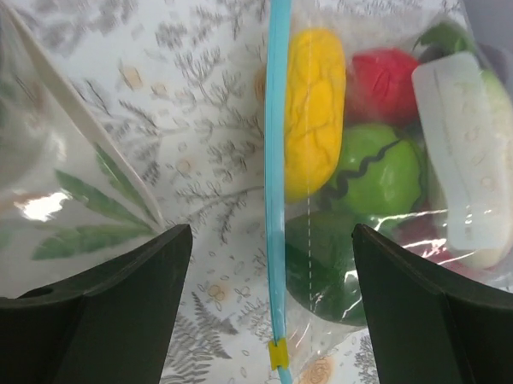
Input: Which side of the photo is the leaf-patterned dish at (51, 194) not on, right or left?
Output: right
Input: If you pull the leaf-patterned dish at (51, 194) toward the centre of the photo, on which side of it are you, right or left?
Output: right
